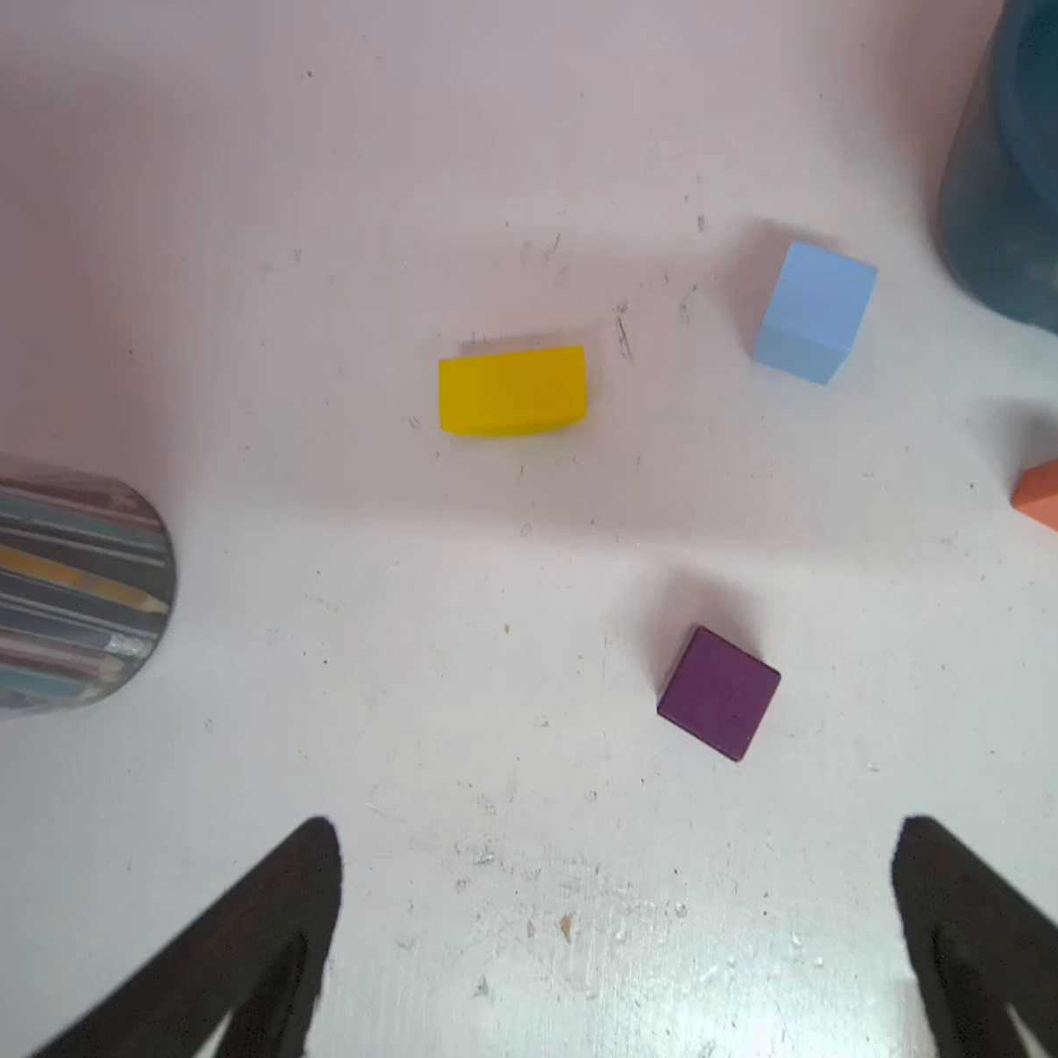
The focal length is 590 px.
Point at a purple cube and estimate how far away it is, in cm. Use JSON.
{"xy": [720, 689], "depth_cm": 18.0}
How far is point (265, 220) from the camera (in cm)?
24.3
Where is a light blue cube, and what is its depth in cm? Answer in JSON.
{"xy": [820, 299], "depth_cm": 19.1}
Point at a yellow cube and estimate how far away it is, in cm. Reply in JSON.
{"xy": [509, 394], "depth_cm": 21.1}
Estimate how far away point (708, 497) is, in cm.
21.6
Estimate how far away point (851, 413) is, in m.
0.215
